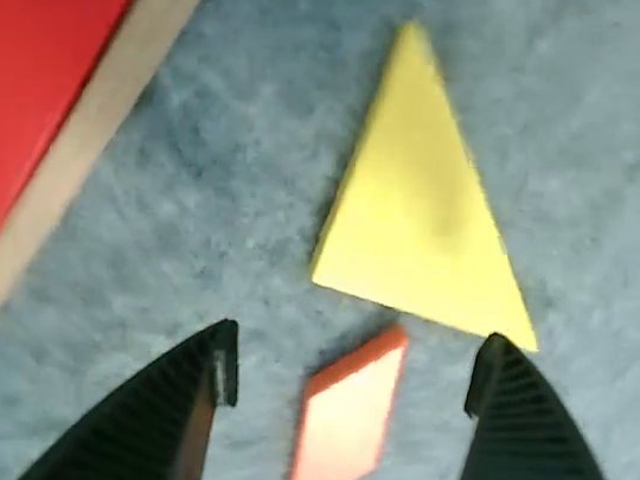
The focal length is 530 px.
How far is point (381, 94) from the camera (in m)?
0.132
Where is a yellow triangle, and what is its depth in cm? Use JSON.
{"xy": [421, 206], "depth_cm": 13.8}
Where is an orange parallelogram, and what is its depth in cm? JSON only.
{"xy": [346, 417], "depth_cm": 16.1}
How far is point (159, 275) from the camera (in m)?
0.152
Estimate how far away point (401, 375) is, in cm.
16.4
